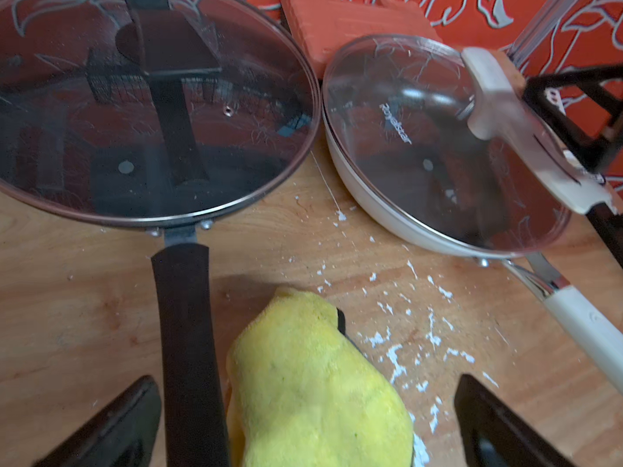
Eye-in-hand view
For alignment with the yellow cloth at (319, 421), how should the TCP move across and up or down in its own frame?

Move 0.4 in right and 4.3 in down.

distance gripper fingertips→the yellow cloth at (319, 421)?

Something like 4.8 in.

